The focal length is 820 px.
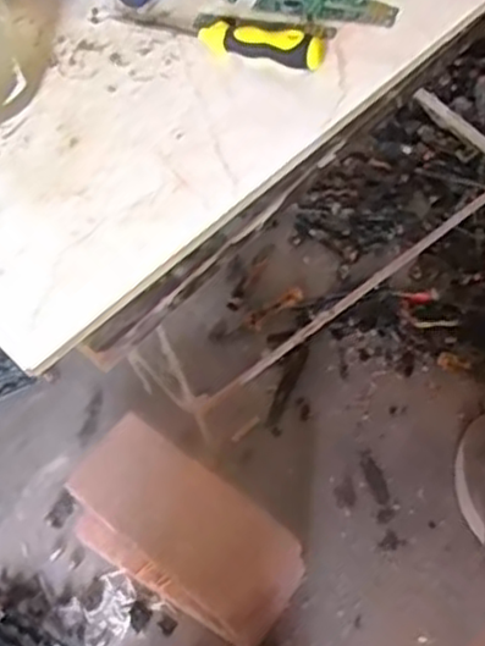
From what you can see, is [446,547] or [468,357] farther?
[468,357]

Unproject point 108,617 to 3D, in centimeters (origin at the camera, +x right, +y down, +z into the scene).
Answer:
(-13.1, 29.0, 80.8)

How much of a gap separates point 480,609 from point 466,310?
32.4 centimetres

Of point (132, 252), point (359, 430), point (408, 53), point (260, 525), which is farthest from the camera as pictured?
point (359, 430)

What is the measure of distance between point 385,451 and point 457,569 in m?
0.145

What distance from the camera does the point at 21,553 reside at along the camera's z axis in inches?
33.90

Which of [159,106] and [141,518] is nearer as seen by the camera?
[159,106]

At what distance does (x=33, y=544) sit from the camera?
86.7 cm

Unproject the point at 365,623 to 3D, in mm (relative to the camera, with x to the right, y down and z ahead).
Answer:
(119, 290, 770)

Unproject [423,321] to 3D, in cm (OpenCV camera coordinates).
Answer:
(20.4, 0.0, 91.7)

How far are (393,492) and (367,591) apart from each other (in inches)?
4.18

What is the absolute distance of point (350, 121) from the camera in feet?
1.715

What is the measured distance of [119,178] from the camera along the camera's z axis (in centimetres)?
51.7

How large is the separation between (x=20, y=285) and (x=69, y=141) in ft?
0.364

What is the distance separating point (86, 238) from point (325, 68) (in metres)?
0.191

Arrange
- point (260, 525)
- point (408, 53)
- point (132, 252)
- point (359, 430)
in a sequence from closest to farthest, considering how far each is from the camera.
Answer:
point (132, 252)
point (408, 53)
point (260, 525)
point (359, 430)

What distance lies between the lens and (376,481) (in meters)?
0.839

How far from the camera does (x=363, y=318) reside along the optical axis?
931mm

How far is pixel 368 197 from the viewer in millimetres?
1016

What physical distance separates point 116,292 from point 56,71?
0.619 ft

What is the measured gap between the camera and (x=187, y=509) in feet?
2.500

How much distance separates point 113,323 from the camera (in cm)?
47.0

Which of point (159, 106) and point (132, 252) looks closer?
point (132, 252)
